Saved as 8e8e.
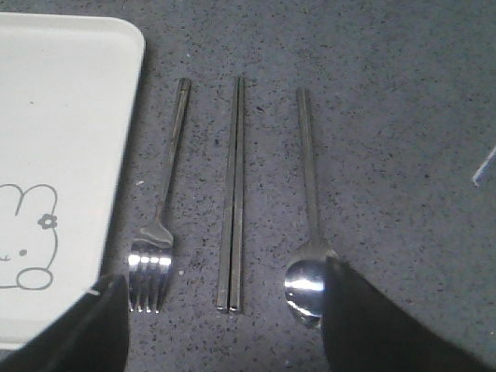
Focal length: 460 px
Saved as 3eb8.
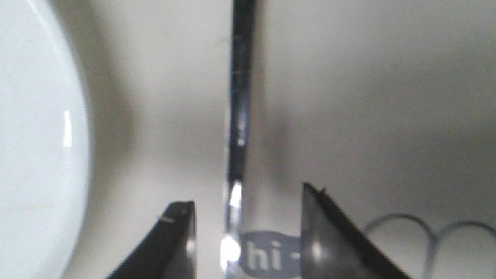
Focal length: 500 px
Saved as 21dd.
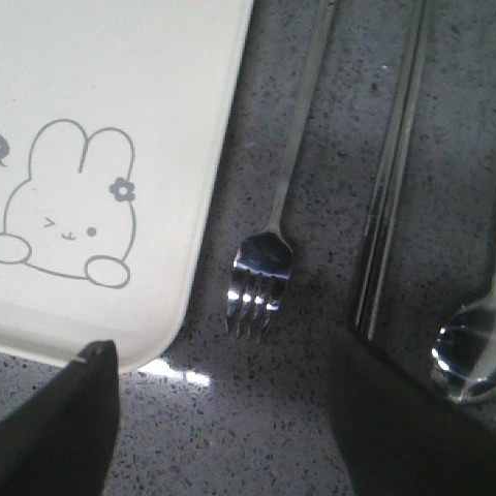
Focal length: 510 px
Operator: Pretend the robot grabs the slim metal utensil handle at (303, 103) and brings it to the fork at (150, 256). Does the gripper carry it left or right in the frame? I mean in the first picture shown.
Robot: left
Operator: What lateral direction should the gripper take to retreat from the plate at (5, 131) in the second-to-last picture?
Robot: right
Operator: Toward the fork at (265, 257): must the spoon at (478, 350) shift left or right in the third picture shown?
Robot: left
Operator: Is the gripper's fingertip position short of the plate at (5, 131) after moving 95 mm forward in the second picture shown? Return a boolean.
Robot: False
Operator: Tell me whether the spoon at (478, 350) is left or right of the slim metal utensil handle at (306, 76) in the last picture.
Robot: right
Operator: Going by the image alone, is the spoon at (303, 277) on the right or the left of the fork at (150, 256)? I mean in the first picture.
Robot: right
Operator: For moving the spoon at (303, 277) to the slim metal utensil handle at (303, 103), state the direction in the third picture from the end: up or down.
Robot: up
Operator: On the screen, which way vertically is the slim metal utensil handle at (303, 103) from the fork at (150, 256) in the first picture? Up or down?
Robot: up
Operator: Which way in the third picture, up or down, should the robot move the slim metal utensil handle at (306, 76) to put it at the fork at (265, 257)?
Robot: down
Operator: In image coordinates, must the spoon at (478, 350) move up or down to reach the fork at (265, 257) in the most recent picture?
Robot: up
